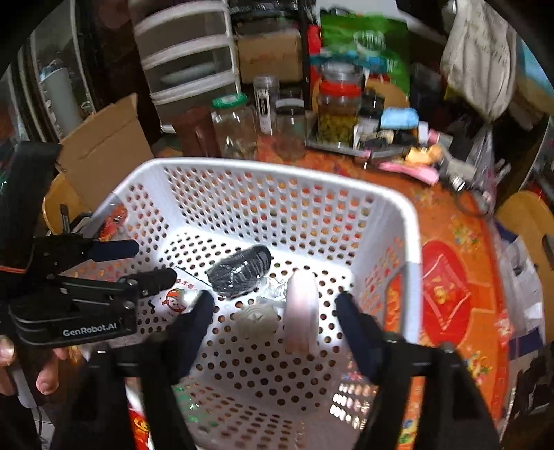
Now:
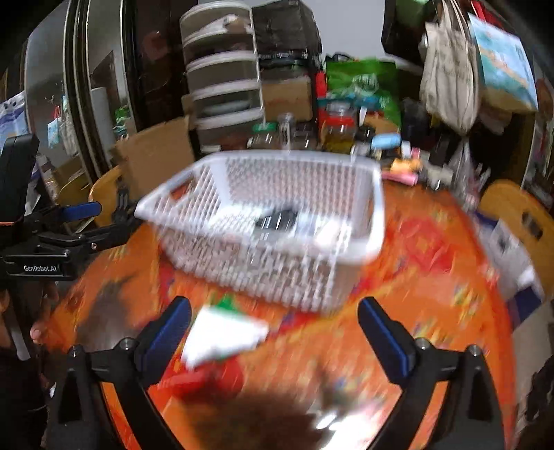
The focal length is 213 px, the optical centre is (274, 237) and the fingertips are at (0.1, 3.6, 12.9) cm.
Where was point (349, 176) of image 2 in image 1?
[360, 204]
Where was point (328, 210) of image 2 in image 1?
[320, 244]
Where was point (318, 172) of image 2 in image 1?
[305, 192]
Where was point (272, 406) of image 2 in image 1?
out of view
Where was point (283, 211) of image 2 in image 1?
[251, 250]
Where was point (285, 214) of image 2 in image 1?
[255, 255]
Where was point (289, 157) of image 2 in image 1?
[258, 167]
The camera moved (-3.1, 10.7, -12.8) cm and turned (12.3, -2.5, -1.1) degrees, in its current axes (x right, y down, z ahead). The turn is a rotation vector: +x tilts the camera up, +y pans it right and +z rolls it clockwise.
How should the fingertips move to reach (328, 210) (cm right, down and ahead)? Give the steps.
Match in image 1: (320, 244)
Lens distortion: small
Without the rotation = (320, 244) rotated by (-12.3, 2.5, 1.1) degrees = (331, 292)
Disparity in y = 292 - 210 = 82 px
Pixels from centre = 292 - 237 = 55 px
Depth = (focal length * move down - pixels from centre * move ahead) / disparity = (213 * 10.7 - 55 * (-12.8)) / 82 = (2279.1 - (-704)) / 82 = 2983.1 / 82 = 36.4 cm
Right of the camera: about 9.5 cm
Down from the camera: about -4.7 cm
From the fingertips = (right, down, depth) - fingertips = (9.5, -4.7, 36.4) - (0.1, 3.6, 12.9) = (9.4, -8.3, 23.5) cm
Between the fingers? no
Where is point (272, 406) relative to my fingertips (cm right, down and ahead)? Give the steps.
Match in image 1: out of view, so can't triangulate
Depth: about 16.6 cm
Right of the camera: about -0.2 cm
Down from the camera: about 17.2 cm
From the fingertips = (right, down, depth) - fingertips = (-0.2, 17.2, 16.6) - (0.1, 3.6, 12.9) = (-0.3, 13.6, 3.7) cm
Between the fingers? no
